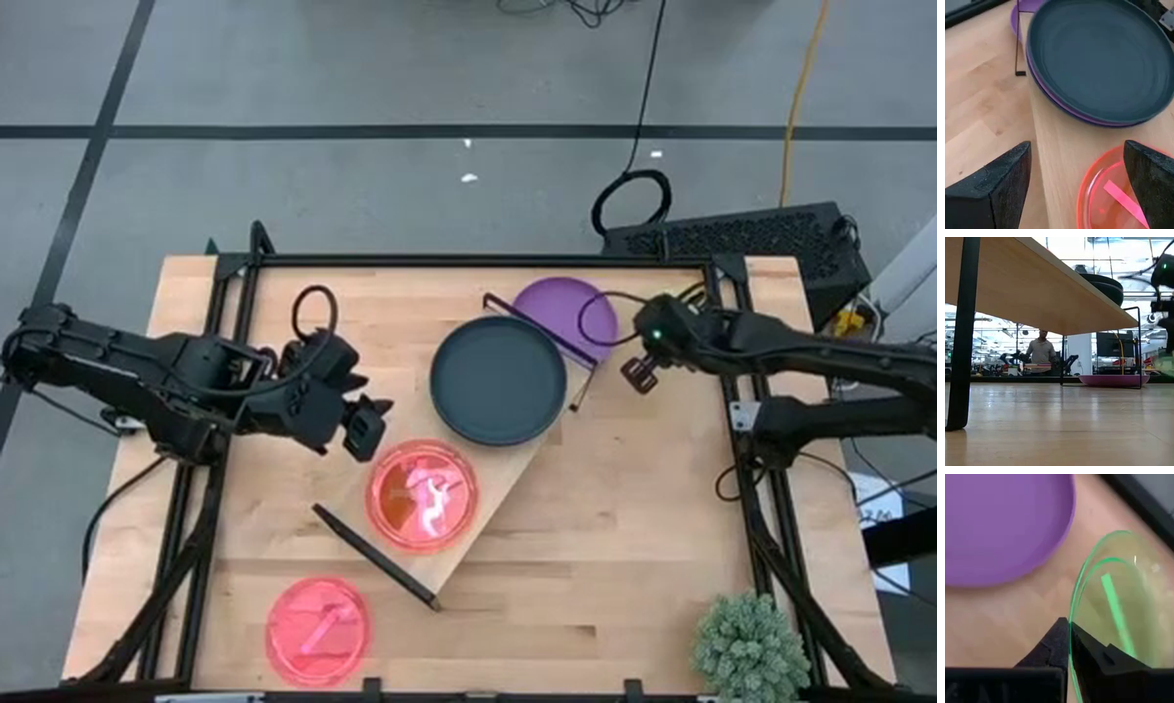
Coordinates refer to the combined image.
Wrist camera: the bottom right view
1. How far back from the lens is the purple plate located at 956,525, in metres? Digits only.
0.168
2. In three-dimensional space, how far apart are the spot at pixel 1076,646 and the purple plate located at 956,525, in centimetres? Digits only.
14.7
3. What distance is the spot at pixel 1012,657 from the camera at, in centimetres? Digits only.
16.6
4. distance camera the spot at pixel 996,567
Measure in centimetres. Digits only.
16.6
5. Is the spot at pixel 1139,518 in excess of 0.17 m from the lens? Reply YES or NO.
YES
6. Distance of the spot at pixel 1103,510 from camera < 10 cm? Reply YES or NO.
NO
